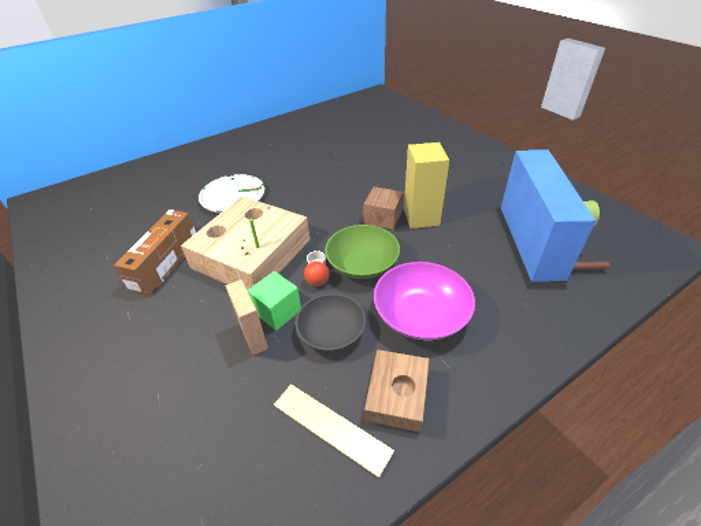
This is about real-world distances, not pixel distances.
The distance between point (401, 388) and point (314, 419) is 4 inches.
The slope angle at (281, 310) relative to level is 89 degrees.
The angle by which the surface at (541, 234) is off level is 89 degrees.
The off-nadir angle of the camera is 46 degrees.
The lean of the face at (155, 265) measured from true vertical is 0 degrees.
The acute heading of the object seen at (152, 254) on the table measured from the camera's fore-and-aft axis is 19 degrees.
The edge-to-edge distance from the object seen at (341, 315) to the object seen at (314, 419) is 2 inches.
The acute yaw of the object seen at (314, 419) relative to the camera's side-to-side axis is 34 degrees.
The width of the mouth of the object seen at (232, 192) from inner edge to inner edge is 5 inches.
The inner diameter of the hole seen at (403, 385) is 1 inch.
